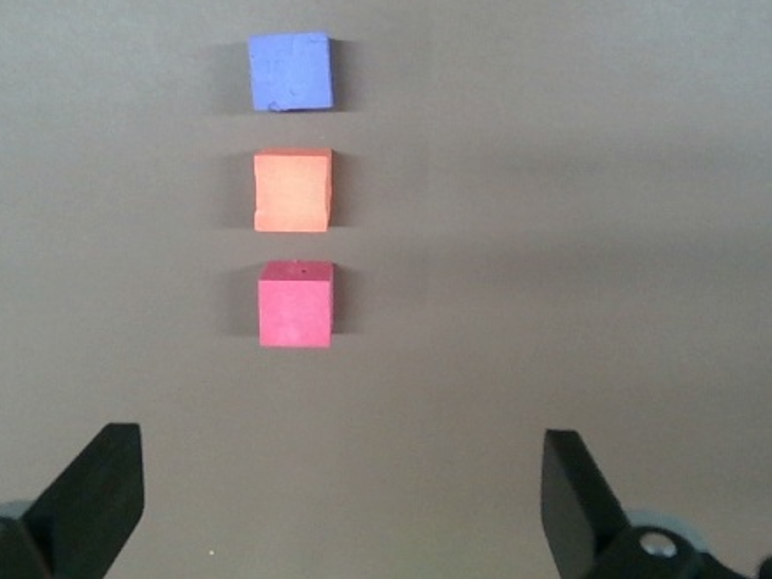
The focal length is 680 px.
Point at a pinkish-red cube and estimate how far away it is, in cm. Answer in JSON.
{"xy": [299, 306], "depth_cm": 57.2}
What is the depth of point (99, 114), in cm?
59.2
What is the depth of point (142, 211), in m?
0.610
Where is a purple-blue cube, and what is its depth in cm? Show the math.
Location: (292, 72)
Edge pixels: (249, 75), (331, 70)
Size in pixels = √((331 - 249)² + (75 - 70)²) = 82 px
Real size ≈ 6.5 cm
Distance from the camera = focal length × real size / size in pixels = 680 × 6.5 / 82 = 53.9 cm
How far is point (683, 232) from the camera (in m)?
0.633
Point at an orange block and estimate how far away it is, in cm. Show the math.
Location: (295, 188)
Edge pixels: (293, 148), (293, 232)
Size in pixels = 232 - 148 = 84 px
Real size ≈ 7.0 cm
Distance from the camera = focal length × real size / size in pixels = 680 × 7.0 / 84 = 56.7 cm
